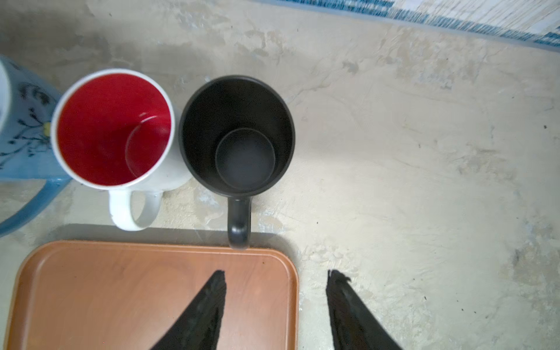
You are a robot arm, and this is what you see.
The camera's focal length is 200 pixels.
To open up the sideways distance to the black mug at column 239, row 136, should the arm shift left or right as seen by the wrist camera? right
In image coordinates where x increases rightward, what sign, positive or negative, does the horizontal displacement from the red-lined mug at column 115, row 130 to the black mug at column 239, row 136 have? positive
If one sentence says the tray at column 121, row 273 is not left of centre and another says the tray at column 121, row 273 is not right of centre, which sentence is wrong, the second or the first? the first
